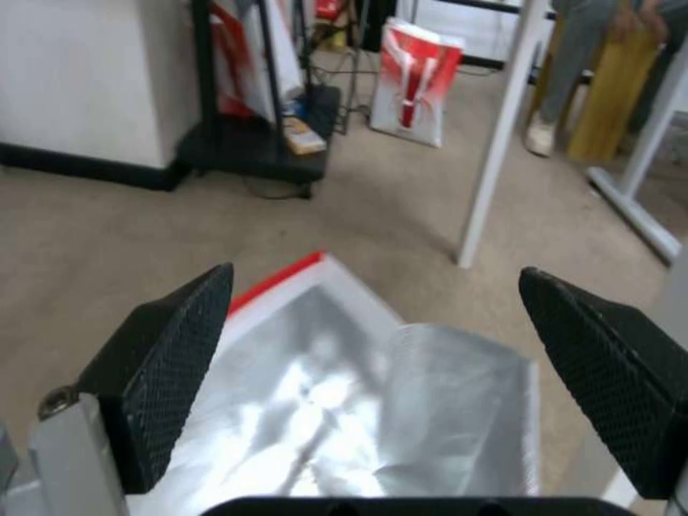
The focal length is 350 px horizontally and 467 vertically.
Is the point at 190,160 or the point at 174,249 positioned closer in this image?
the point at 174,249

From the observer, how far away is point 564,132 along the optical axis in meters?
1.378

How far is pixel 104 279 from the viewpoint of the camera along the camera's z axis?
73.3 cm

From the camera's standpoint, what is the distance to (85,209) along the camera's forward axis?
35.44 inches

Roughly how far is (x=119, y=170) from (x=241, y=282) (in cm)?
56.1

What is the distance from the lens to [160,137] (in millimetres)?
975

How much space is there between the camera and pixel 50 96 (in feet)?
3.183

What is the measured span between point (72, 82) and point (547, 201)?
135.8 centimetres

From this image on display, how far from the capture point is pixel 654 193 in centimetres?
105.9

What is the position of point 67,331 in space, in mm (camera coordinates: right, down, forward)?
(-516, 102, 642)

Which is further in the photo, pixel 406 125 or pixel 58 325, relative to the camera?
pixel 406 125

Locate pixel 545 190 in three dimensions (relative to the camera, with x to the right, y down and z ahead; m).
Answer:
(0.609, -0.155, 1.046)

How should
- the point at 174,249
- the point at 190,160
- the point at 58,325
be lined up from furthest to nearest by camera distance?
the point at 190,160 → the point at 174,249 → the point at 58,325

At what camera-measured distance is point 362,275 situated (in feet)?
2.508

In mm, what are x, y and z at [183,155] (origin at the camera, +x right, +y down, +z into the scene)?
(-464, -222, 995)

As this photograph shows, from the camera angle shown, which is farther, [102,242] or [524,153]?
[524,153]

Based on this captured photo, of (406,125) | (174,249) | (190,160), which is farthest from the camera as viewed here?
(406,125)

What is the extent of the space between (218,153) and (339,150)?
0.397m

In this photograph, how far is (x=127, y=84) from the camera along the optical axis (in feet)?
3.062

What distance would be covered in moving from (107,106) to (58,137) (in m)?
0.198

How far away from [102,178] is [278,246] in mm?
598

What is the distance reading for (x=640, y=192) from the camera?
41.53 inches

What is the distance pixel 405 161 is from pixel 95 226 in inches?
34.74
